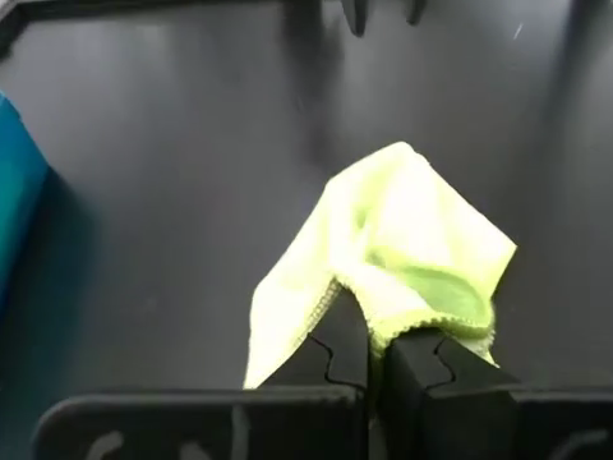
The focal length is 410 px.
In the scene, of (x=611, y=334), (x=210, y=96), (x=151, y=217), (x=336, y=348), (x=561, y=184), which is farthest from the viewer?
(x=210, y=96)

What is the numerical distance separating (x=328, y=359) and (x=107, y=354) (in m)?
0.23

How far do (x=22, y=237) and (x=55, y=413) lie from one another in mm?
338

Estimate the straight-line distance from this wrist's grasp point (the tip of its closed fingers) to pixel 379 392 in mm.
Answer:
27

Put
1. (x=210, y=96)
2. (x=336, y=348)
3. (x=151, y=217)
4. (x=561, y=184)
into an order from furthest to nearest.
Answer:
(x=210, y=96) > (x=151, y=217) > (x=561, y=184) > (x=336, y=348)

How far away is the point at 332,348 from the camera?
0.07 meters

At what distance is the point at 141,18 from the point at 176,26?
59 mm

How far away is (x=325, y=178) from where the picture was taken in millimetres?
314

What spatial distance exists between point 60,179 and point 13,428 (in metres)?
0.20

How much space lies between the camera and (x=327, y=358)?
0.07 metres

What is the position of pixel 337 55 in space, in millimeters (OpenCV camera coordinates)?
(31, -173, 408)

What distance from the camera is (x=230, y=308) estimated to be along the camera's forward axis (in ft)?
0.86

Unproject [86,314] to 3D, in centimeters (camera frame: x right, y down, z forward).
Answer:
(-14.4, 5.6, 27.5)

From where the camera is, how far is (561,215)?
262 mm

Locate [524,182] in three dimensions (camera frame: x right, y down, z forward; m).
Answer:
(0.154, -0.034, 0.283)

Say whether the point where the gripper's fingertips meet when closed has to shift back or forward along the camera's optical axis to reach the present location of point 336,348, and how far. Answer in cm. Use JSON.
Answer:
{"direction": "back", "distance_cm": 3.9}

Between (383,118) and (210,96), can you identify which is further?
(210,96)

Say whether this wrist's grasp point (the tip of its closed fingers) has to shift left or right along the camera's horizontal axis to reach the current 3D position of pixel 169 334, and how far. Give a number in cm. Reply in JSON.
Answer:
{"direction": "left", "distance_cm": 10.0}

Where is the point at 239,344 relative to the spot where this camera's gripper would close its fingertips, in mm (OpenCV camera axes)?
(-55, 48, 138)

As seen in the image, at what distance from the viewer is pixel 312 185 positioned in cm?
31.2

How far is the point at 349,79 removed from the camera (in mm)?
383

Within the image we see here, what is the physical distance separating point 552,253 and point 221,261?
213mm

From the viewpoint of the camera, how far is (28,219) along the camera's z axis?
1.074 ft

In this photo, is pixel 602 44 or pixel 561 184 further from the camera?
pixel 602 44

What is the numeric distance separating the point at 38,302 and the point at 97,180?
111 millimetres

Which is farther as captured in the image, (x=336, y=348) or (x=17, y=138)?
(x=17, y=138)

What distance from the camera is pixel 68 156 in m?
0.38
